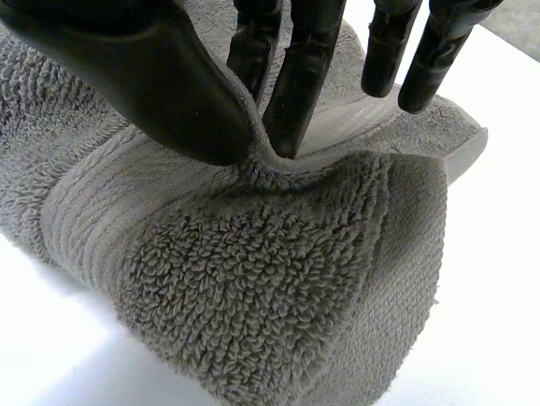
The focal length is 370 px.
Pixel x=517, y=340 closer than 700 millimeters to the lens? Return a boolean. true
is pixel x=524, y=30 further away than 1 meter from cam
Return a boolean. false
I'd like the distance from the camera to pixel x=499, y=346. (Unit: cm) Roughly 31.2 centimeters.
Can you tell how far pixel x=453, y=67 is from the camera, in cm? It's about 48.0 centimeters away.
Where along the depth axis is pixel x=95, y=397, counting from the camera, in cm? I'd say 23.8 centimeters.
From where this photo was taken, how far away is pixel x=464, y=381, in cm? 29.4 centimeters or so.
